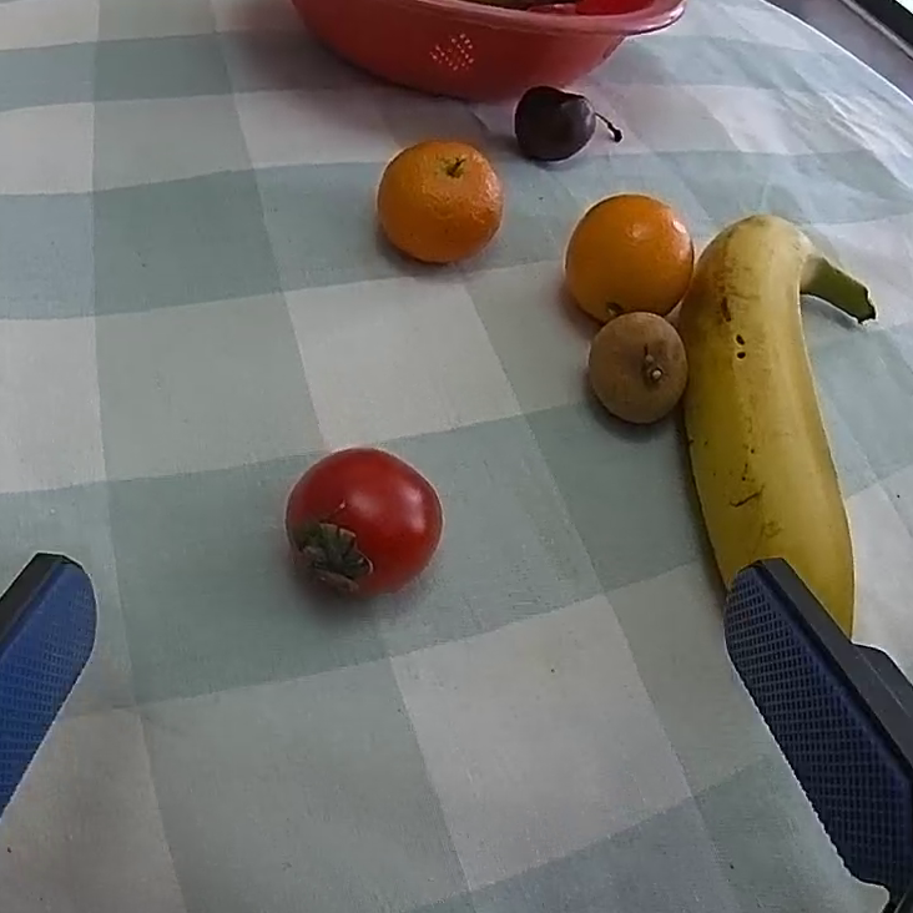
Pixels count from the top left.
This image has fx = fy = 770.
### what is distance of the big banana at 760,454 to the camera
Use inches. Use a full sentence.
The big banana at 760,454 lies at roughly 7.0 in from the camera.

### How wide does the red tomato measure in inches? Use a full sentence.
The breadth of the red tomato is about 1.3 in.

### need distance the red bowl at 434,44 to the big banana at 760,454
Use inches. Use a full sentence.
The red bowl at 434,44 and the big banana at 760,454 sit about 7.4 in from each other.

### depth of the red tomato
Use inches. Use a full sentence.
From the lens, the red tomato is about 6.2 in away.

